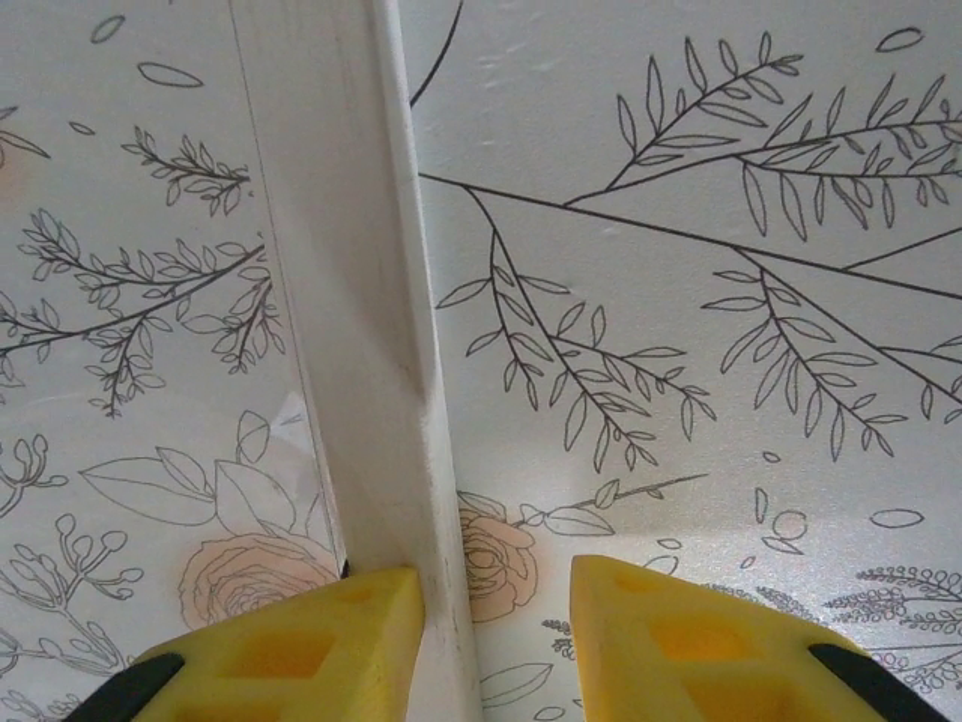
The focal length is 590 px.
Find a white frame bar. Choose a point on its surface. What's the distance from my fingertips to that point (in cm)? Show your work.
Where the fingertips would meet: pixel (492, 584), depth ≈ 9.3 cm
White frame bar: pixel (347, 301), depth ≈ 8.7 cm
Ahead = object depth − fingertip depth = 8.7 − 9.3 = -0.6 cm
Right of the fingertips ≈ -2.2 cm
Down from the fingertips ≈ -4.4 cm
Distance = √(ahead² + right² + down²) = √((-0.6)² + (-2.2)² + (-4.4)²) = 5.0 cm
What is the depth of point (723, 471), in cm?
9.5
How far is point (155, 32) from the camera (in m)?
0.079
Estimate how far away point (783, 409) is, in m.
0.090
